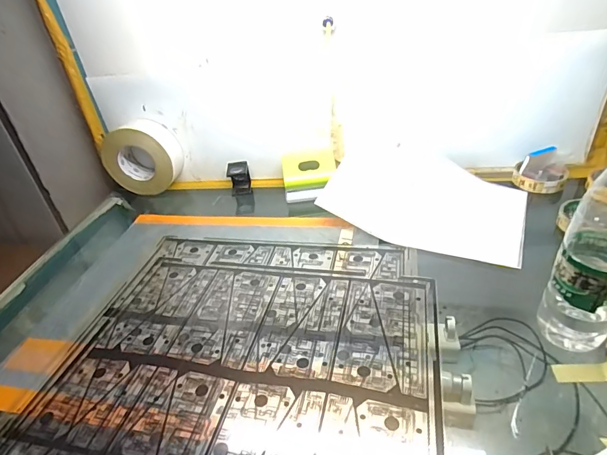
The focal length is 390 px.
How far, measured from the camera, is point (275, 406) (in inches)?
15.15

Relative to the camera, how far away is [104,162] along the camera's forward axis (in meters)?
0.772

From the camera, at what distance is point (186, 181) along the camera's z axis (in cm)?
83.4

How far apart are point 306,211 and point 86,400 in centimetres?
45.3

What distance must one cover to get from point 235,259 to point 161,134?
0.346 metres

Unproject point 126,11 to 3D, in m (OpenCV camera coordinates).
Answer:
(-0.345, -0.423, 0.754)

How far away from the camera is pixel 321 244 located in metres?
0.605

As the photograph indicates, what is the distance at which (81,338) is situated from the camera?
49.4 centimetres

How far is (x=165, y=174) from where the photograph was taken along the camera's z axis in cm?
76.6

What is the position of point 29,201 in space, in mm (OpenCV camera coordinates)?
(-816, -78, 1150)

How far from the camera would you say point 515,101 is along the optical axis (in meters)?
0.718

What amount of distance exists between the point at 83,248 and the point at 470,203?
707 millimetres

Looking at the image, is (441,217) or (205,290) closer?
(205,290)

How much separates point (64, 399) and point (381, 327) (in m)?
0.361

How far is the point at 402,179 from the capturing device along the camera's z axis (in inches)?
26.38

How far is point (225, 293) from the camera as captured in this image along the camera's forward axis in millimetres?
531

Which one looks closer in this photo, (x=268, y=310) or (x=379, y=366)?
(x=379, y=366)

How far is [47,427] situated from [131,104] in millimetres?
630

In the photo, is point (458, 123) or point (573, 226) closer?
point (573, 226)

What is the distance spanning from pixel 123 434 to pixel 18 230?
105.2cm

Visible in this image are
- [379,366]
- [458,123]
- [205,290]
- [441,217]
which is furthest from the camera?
[458,123]

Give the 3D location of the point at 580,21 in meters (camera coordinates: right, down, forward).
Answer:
(0.477, -0.357, 0.665)

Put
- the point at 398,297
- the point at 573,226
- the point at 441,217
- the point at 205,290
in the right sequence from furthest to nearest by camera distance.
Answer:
1. the point at 441,217
2. the point at 205,290
3. the point at 398,297
4. the point at 573,226
